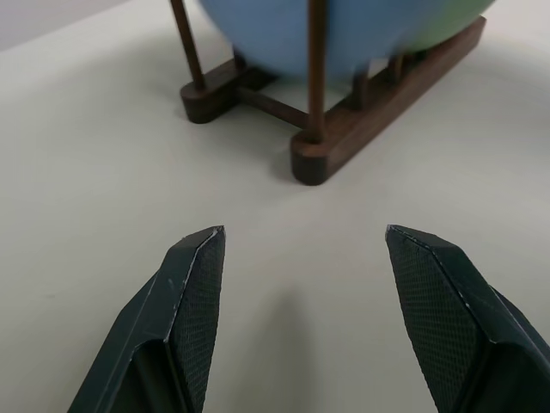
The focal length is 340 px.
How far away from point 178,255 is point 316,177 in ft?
0.381

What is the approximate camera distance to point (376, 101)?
20.0 centimetres

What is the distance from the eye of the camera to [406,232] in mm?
93

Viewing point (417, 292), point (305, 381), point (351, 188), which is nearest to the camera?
point (417, 292)

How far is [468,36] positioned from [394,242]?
0.233m

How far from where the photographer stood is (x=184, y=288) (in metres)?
0.067

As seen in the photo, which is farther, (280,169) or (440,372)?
(280,169)

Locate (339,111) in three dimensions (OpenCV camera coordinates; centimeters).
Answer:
(3.7, -5.5, 19.3)

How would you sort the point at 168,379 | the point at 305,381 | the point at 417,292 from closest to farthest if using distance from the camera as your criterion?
the point at 168,379 < the point at 417,292 < the point at 305,381

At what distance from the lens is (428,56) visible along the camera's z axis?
0.229m

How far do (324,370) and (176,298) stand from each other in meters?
0.071

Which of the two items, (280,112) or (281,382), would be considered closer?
(281,382)

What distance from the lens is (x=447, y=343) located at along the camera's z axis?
6.9 centimetres

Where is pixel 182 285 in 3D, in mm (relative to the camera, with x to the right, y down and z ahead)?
(-18, 15, 67)

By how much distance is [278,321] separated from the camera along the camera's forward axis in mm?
128

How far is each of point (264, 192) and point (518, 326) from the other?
0.450 ft

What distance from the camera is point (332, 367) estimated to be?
0.371ft

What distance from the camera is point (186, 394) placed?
6.4cm

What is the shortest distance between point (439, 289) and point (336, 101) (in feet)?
0.609

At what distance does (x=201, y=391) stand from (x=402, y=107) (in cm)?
20.6

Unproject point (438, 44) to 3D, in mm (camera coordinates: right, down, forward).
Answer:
(116, -116, 238)

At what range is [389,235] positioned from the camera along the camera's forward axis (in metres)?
0.104

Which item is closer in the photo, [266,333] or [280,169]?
[266,333]
